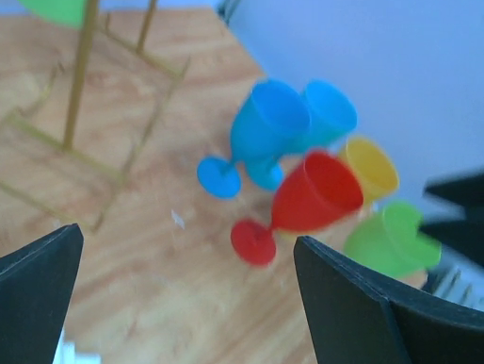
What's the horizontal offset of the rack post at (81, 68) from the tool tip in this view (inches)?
4 inches to the left
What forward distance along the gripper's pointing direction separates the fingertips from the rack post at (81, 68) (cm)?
about 21 centimeters
